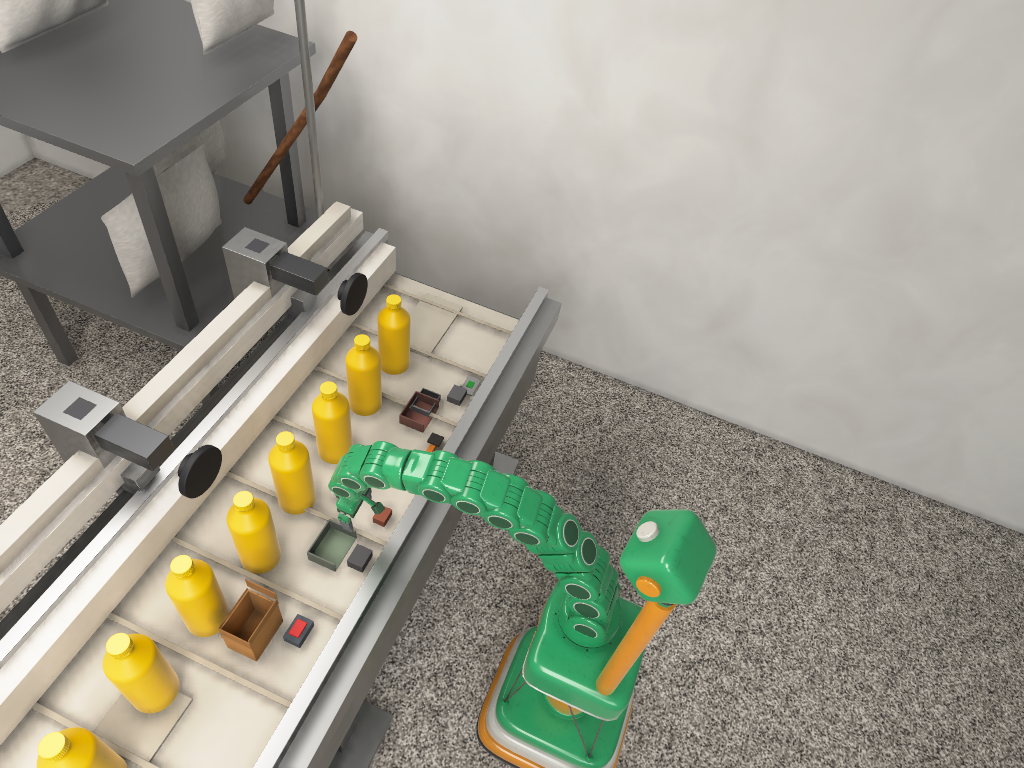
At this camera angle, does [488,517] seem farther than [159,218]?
No

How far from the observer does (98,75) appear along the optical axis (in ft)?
7.80

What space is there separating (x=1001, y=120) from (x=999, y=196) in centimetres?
27.6

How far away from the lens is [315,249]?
2.51 metres

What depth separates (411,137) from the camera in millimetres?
3204

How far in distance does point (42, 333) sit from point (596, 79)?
9.486 feet

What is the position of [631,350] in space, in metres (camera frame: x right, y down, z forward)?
(0.602, -0.169, 3.584)

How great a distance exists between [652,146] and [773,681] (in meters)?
2.17

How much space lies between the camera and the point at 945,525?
3.41 m

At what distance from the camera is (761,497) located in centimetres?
338.4

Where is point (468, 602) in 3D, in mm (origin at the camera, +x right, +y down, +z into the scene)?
(-176, 883, 2874)

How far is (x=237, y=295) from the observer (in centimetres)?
241.2

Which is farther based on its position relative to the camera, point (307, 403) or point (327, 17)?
point (327, 17)

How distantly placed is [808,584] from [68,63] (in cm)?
349.0

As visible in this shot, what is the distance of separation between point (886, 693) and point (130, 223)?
3383 mm

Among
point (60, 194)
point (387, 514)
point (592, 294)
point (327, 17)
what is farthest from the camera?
point (60, 194)

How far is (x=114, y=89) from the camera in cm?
233.5

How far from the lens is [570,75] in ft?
8.95

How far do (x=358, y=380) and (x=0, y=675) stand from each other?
1.15 metres

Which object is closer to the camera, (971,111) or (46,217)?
(971,111)

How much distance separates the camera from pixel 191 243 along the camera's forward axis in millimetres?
2767

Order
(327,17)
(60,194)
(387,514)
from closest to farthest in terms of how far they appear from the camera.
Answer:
(387,514), (327,17), (60,194)

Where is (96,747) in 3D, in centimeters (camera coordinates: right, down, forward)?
(-85.9, 75.1, 147.0)
